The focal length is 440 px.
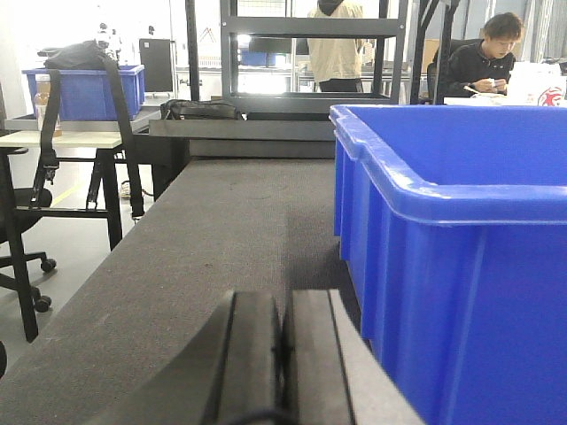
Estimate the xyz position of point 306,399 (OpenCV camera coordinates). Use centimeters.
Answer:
(0.5, 3.3, 7.0)

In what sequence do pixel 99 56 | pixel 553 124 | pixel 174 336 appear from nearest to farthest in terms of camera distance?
pixel 174 336
pixel 553 124
pixel 99 56

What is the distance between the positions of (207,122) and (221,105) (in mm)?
585

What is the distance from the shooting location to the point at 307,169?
0.90 m

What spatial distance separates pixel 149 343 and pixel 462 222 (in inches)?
11.10

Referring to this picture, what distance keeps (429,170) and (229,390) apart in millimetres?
504

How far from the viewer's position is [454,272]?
21.9 cm

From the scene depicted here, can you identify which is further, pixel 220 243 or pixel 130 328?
pixel 220 243

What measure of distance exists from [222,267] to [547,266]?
0.34 meters

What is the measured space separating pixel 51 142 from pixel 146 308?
1.12m

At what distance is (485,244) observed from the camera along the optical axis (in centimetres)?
21.0

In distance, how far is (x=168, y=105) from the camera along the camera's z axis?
1408 mm

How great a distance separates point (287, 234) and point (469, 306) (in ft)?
1.22

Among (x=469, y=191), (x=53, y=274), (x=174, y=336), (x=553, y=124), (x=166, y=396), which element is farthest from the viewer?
(x=53, y=274)

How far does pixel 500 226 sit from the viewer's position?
207 mm

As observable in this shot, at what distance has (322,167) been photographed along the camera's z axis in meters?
0.91

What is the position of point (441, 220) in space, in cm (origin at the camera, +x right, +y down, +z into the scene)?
(7.6, 1.3, 19.9)

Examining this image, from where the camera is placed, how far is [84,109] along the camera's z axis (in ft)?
4.89

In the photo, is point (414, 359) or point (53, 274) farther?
point (53, 274)

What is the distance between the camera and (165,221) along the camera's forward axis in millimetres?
644

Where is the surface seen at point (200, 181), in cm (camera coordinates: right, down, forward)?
(-14.2, -2.3, 84.2)

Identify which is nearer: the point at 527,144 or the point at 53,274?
the point at 527,144

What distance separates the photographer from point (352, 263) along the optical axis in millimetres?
446
